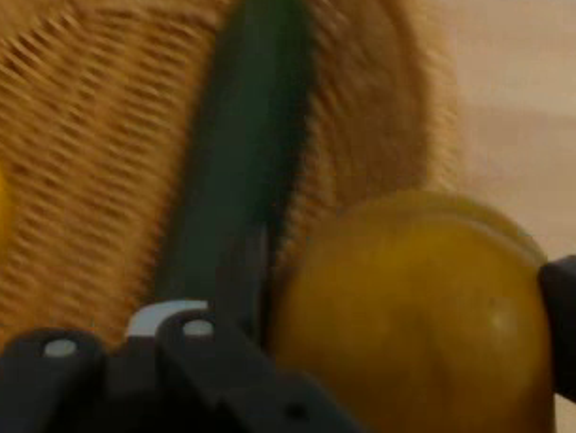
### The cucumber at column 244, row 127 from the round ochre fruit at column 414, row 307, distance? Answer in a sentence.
They're about 180 mm apart.

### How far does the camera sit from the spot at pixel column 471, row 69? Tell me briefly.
401 mm.

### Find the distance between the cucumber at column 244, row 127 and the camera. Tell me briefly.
341 mm.

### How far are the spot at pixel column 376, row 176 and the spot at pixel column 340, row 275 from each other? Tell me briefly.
Straight line: 184 mm.

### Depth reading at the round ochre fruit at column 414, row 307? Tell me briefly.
Looks like 168 mm.

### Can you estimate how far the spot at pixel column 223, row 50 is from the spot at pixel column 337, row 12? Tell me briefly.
Roughly 41 mm in a straight line.

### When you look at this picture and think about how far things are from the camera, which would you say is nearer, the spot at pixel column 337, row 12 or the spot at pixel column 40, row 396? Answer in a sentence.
The spot at pixel column 40, row 396 is closest.

